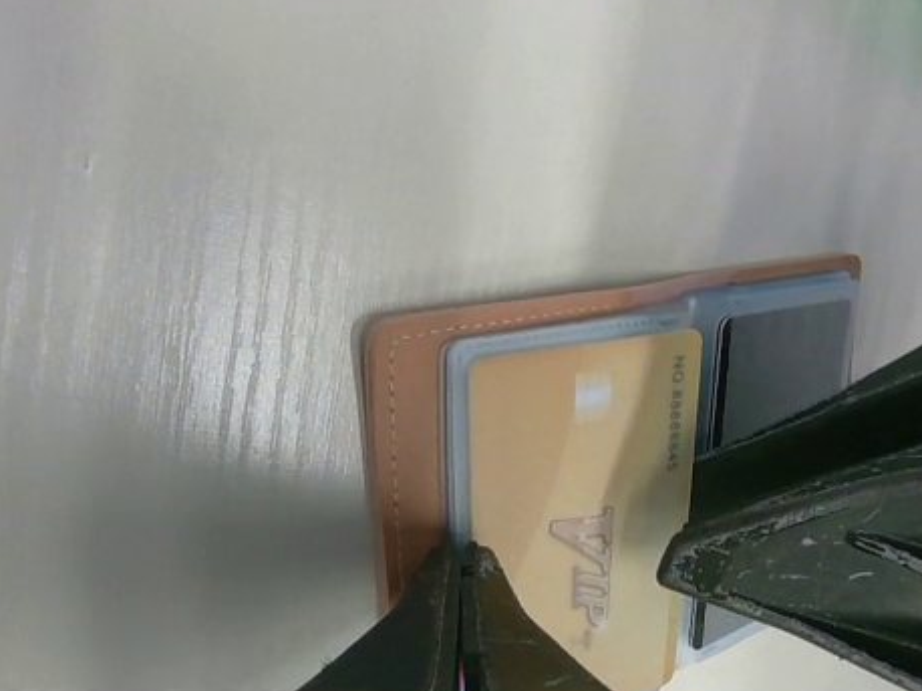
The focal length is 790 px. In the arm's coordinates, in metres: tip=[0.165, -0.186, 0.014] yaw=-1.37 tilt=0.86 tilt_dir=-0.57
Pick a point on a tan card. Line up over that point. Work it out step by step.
Tan card: pixel (582, 432)
Going straight down, the gripper lands at: (442, 555)
Offset right in the image ≈ 0.027 m
Offset up in the image ≈ 0.022 m
Image right, in the arm's axes = (cos(yaw), sin(yaw)) = (cos(-1.37), sin(-1.37)) = (0.199, -0.980)
Image up, in the arm's axes = (-sin(yaw), cos(yaw)) = (0.980, 0.199)
Move = offset right * image right + offset up * image up = 0.027 * (0.199, -0.980) + 0.022 * (0.980, 0.199) = (0.027, -0.022) m
Goal = tip + move = (0.165, -0.186) + (0.027, -0.022) = (0.192, -0.208) m
Length of the move = sqrt(0.027^2 + (-0.022)^2) = 0.035 m
Lined up before moving (within 0.02 m)? 0.035 >= 0.02, so no
